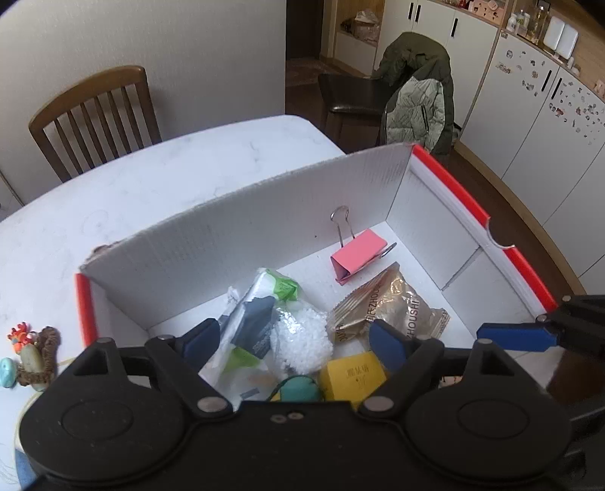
Is the spot at x=508, y=295 less than 10 centimeters from the camera? Return JSON. Answer: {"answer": false}
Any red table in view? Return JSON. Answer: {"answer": false}
the box @ x=241, y=226 further from lens than the spot at x=243, y=81
Return JSON. Answer: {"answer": false}
Depth estimate for the spot at x=498, y=86, please. I need it in centimeters. Return JSON. Answer: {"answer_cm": 109}
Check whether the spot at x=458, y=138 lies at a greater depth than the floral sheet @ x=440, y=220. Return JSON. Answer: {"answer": null}
